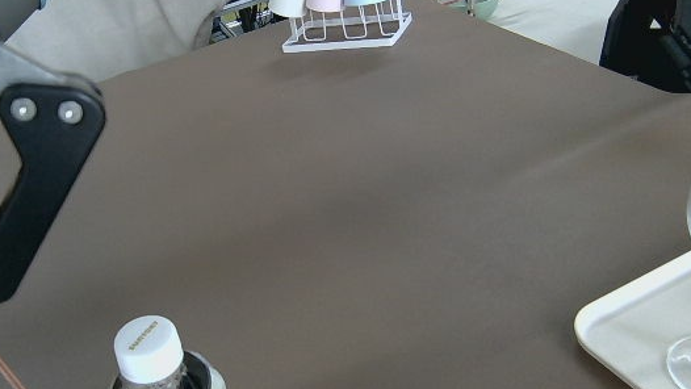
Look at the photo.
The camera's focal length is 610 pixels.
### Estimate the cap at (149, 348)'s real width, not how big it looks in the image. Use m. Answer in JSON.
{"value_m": 0.030}

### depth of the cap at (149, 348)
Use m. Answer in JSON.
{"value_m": 0.291}

